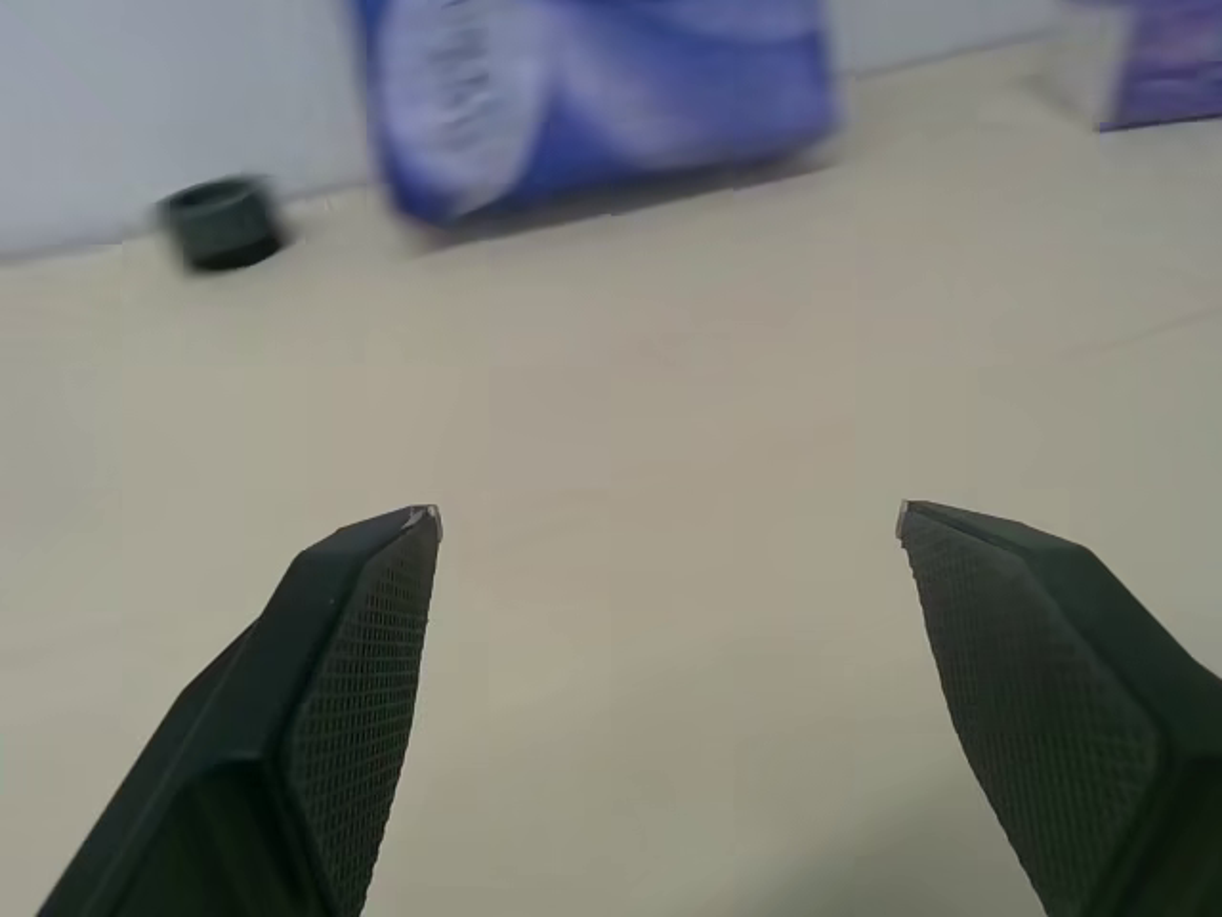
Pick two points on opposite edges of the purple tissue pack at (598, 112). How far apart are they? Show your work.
Real size ≈ 25.1 cm
Edges: (367, 112), (835, 112)
Apparent size = 835 - 367 = 468 px
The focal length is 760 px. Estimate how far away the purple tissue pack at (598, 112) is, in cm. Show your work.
Distance from the camera = focal length · real size / apparent size = 760 · 25.1 / 468 = 40.8 cm
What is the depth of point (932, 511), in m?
0.094
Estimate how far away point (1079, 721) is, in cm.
6.6
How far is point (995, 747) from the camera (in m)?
0.080
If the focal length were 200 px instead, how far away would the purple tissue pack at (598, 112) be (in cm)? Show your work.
Distance from the camera = focal length · real size / apparent size = 200 · 25.1 / 468 = 10.7 cm
